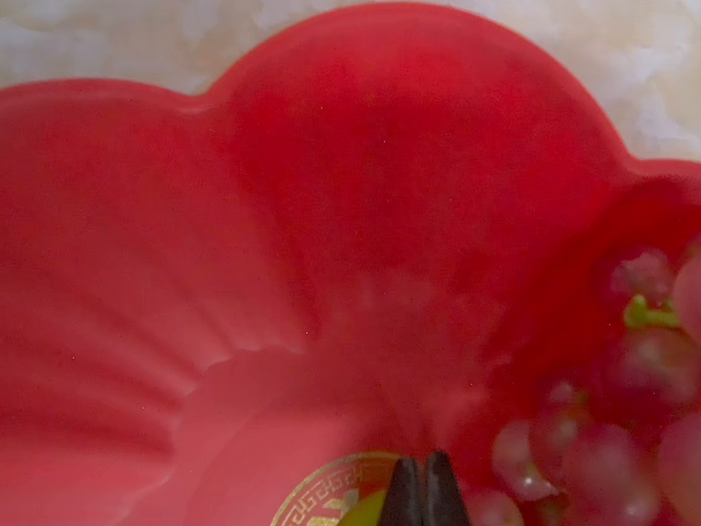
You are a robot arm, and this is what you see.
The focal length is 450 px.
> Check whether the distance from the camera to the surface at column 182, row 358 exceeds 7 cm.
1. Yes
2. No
1. Yes
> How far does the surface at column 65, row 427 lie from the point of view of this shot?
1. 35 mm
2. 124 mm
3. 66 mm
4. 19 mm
2. 124 mm
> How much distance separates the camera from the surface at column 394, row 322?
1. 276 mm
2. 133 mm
2. 133 mm
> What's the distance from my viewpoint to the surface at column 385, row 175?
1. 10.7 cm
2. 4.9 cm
1. 10.7 cm
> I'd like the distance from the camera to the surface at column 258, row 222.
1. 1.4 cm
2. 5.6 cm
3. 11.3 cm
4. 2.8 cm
3. 11.3 cm
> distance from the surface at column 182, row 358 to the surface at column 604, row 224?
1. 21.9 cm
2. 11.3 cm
2. 11.3 cm
